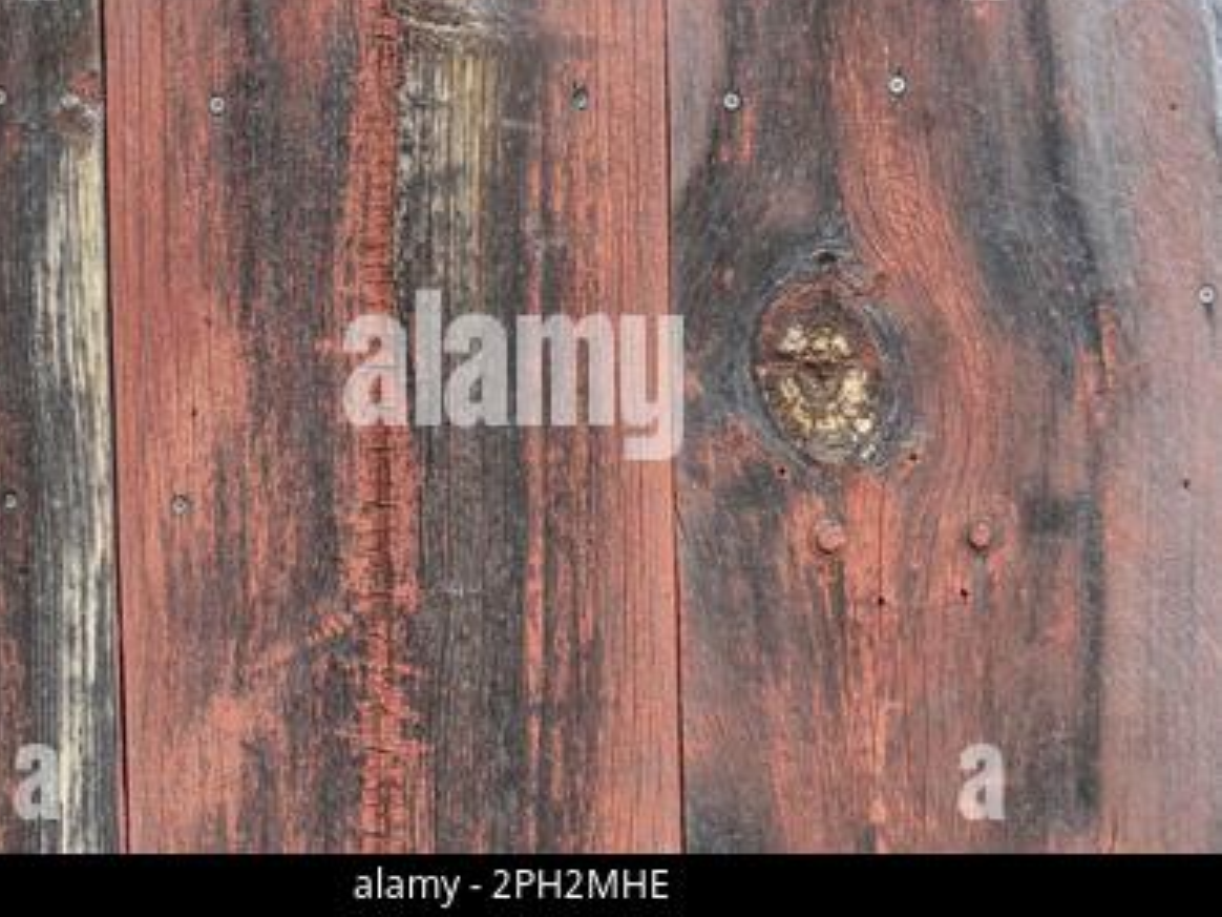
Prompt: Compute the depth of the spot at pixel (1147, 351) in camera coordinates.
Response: roughly 103.3 cm

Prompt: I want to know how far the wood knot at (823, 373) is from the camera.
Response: roughly 103.5 cm

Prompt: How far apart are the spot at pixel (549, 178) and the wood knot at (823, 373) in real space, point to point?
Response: roughly 12.8 cm

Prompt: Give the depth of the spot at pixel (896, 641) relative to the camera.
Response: roughly 103.4 cm

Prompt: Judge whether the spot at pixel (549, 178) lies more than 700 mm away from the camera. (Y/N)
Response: Y

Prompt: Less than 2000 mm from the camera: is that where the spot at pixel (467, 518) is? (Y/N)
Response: Y

